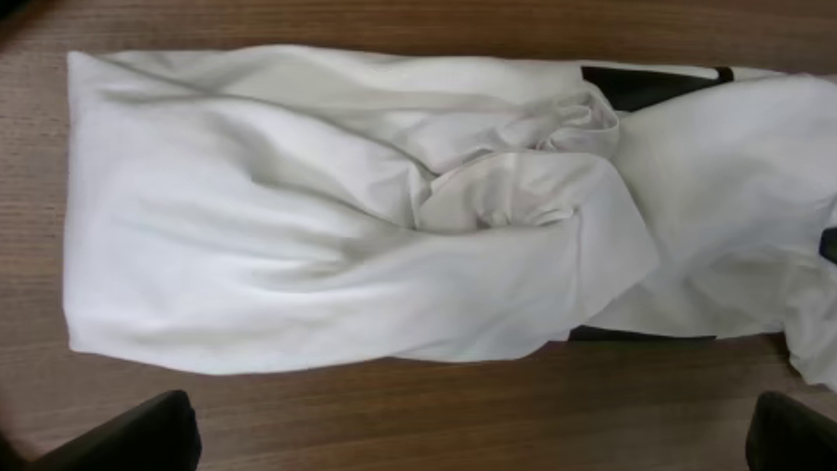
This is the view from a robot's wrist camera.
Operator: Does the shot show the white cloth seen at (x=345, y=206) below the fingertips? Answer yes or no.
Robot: no
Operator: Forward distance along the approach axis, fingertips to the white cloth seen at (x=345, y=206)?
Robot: 15.1 cm
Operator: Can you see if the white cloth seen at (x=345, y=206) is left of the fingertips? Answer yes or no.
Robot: yes
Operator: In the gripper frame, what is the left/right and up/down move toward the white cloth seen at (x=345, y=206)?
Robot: left 5.6 cm and down 3.1 cm
